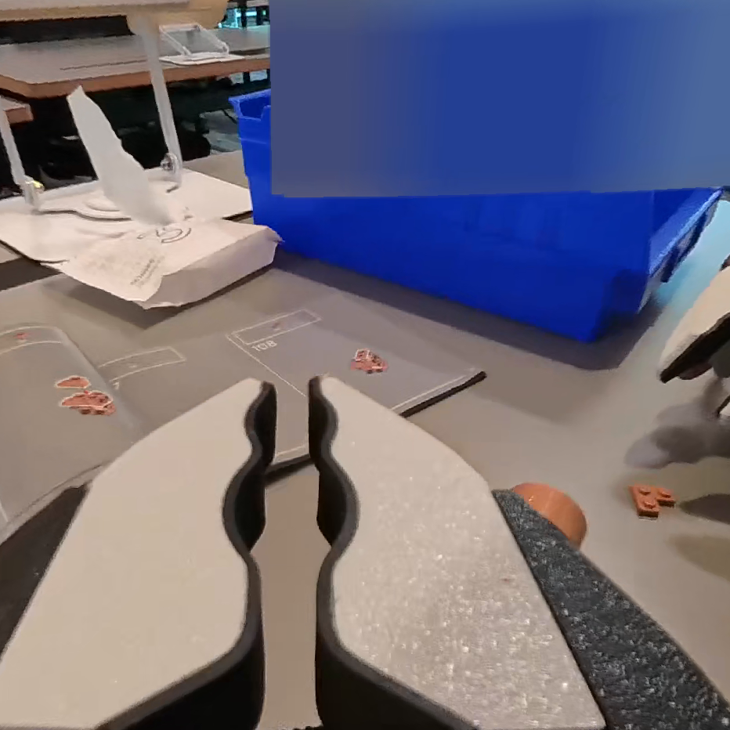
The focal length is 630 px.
Please report how much more distance separates the camera from the surface at 175,77 than from the surface at 471,392. I need it in inches.

The surface at 175,77 is 57.3 in farther back.

Estimate depth: the surface at 6,390. I need it in inches.

Looks like 9.8 in.

Give me the depth of the surface at 21,185. I need it in inches.

Looks like 20.4 in.

Can you estimate how far the surface at 142,303 is from the surface at 6,390 (inches)?

roughly 5.3 in

From where this photo was taken, how far away is the surface at 177,706 (inches)?

2.4 in or so.

Roughly how much farther back than the surface at 388,506 is the surface at 142,303 (inches)?

I'd say 11.2 in.

